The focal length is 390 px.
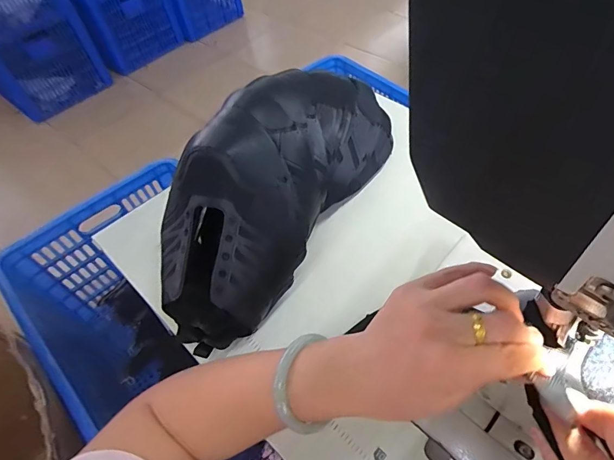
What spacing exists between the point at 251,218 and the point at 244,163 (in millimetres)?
60

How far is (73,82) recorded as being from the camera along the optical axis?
2.147 metres

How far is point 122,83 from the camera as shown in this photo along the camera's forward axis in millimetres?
2228

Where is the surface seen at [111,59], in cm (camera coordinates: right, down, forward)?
(-104.8, -92.1, 223.7)

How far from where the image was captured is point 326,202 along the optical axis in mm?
513

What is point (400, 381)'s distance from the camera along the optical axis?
21.8 cm

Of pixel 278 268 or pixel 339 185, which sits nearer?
pixel 278 268

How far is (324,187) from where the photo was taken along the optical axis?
1.643ft

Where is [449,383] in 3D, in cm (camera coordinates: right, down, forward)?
(7.8, 8.4, 21.0)

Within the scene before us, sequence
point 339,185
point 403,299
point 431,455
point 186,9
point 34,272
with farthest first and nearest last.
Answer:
1. point 186,9
2. point 34,272
3. point 339,185
4. point 431,455
5. point 403,299

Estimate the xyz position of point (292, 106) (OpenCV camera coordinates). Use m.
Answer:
(-0.017, -0.149, 0.477)

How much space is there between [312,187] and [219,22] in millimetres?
2547

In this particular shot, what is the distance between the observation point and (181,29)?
2.434 m

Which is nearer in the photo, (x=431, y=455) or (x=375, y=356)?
(x=375, y=356)

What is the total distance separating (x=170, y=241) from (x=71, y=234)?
536 mm

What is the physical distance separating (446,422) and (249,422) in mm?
209

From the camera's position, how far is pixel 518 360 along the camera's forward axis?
211 millimetres

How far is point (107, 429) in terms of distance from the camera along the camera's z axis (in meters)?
0.325

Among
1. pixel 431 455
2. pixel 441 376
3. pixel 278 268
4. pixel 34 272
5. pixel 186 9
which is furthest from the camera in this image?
pixel 186 9

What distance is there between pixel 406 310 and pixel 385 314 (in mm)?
20

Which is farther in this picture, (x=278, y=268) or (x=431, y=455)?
(x=278, y=268)

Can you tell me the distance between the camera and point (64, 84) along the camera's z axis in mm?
2072

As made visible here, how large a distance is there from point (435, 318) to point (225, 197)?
279 mm
